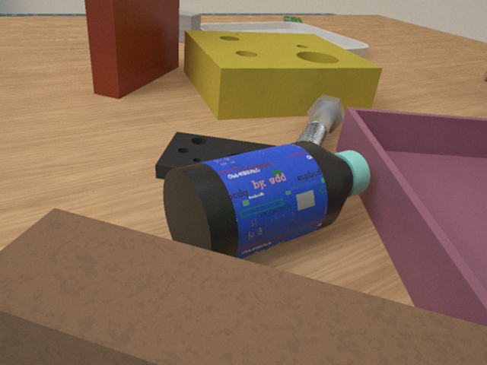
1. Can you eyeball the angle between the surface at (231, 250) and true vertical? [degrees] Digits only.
6
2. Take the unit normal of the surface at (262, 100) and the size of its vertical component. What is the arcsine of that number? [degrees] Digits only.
0
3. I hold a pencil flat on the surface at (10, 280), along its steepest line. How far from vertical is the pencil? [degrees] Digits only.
90
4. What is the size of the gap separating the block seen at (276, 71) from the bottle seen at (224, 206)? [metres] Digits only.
0.14
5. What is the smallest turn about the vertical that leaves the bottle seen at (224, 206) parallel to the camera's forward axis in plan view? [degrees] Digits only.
54
